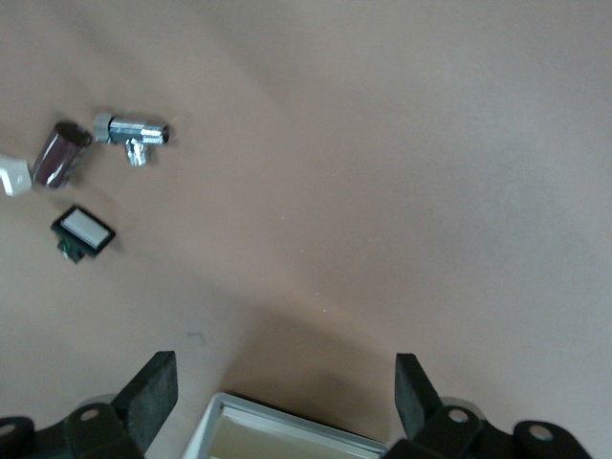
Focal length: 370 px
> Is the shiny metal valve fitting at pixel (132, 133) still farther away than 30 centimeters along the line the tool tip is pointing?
nope
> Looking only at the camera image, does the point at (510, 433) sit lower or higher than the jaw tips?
In the camera image, the point at (510, 433) appears lower than the jaw tips.
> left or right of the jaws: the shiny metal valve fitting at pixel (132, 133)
Left, judging by the image.
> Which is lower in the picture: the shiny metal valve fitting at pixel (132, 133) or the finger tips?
In the picture, the finger tips appear lower than the shiny metal valve fitting at pixel (132, 133).
